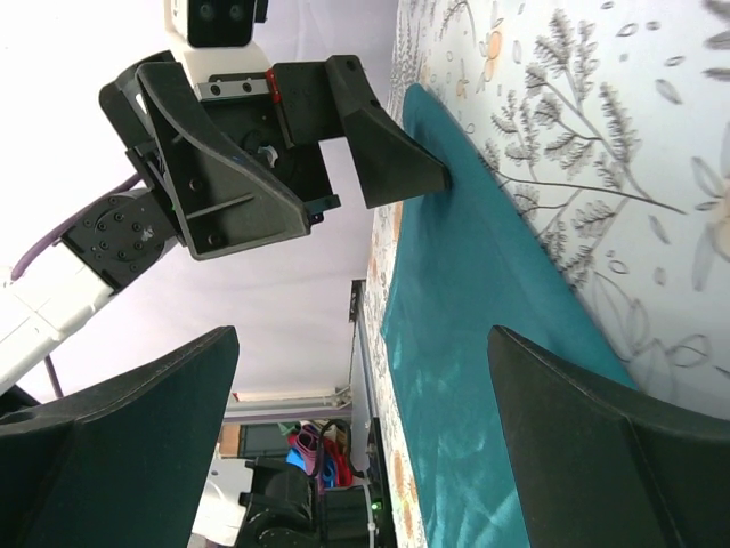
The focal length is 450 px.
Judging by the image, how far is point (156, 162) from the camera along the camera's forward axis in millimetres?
319

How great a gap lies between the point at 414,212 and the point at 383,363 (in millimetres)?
205

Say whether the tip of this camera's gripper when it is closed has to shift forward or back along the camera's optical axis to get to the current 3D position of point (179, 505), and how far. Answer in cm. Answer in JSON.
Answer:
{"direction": "back", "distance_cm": 4.6}

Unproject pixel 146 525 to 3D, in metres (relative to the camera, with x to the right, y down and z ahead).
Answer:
(-0.044, 0.049, 0.089)

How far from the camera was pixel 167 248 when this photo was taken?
34.5 centimetres

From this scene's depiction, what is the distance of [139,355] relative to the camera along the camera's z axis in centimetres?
72.8

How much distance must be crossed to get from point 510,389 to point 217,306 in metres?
0.601

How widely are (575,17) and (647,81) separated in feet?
0.136

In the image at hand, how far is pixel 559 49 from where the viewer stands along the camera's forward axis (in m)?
0.141

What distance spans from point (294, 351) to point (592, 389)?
2.298 ft

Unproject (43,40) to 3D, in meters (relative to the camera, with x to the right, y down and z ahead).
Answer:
(-0.294, -0.218, 0.406)

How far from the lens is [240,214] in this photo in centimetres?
22.1

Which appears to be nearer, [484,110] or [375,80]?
[484,110]

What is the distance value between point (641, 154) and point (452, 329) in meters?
0.150

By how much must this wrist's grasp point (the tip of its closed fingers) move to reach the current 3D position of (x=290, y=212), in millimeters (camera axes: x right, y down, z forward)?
(-31, -47, 42)

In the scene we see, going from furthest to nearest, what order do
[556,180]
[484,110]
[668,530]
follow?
1. [484,110]
2. [556,180]
3. [668,530]

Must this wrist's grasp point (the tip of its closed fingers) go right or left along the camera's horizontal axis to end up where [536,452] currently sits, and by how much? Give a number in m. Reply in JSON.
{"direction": "right", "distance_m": 0.043}

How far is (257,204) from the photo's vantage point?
0.680ft

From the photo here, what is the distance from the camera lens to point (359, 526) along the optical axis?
0.438m

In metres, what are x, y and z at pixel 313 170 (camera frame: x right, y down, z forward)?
(-0.035, -0.073, 0.301)

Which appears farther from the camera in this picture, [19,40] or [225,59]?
[19,40]

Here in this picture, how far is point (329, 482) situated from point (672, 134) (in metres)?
0.738

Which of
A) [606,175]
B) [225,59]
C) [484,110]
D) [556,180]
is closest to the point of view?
[606,175]

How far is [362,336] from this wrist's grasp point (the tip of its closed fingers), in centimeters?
49.7

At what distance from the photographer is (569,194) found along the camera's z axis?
137 millimetres

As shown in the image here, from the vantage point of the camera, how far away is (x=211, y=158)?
22.2 cm
